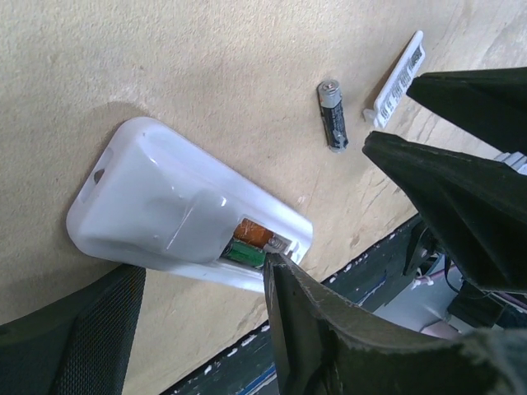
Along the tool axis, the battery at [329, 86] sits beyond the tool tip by 7.1 cm.
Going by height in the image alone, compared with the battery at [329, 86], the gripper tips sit lower.
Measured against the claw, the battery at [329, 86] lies right.
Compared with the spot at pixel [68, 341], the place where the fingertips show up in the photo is higher.
